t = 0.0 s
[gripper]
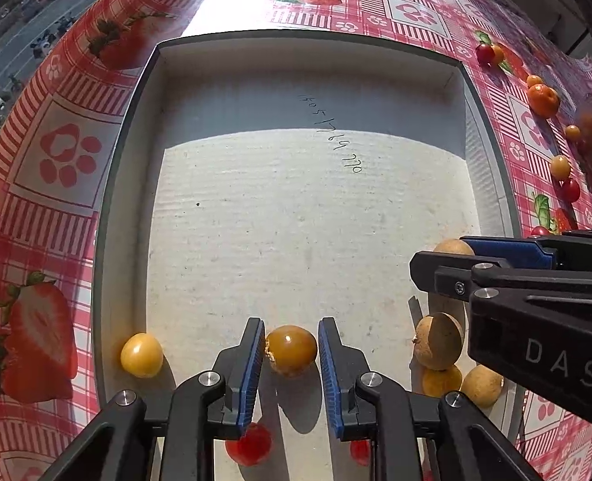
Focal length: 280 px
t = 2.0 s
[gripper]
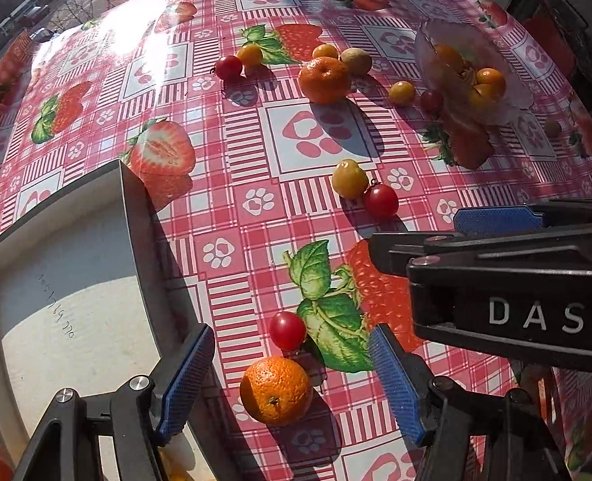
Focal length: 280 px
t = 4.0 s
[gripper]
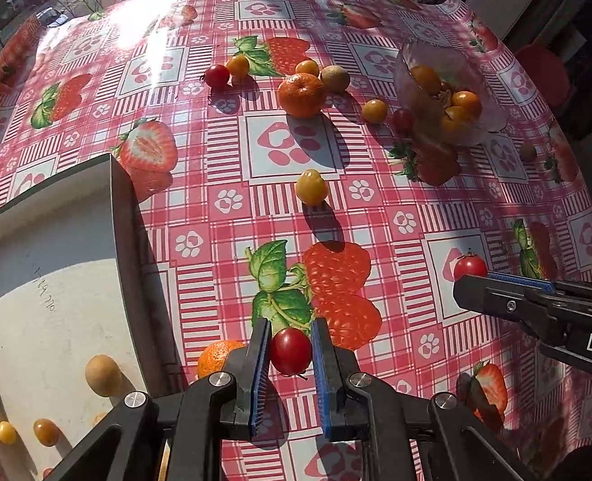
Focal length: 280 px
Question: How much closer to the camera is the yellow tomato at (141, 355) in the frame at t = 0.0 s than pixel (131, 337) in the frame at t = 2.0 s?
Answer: 37 millimetres

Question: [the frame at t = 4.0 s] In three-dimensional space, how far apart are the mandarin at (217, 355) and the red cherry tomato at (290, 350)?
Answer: 51 millimetres

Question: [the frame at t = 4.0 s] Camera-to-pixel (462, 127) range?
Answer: 189 millimetres

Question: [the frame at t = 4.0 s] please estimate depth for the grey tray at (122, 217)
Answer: 151 millimetres

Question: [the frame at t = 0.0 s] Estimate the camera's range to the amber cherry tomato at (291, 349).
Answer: 106 millimetres

